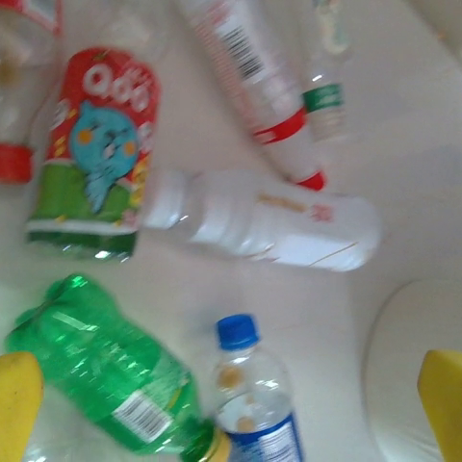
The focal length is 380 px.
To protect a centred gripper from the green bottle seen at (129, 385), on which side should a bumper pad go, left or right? Left.
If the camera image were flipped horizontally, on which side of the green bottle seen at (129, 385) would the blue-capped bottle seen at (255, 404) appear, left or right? Left.
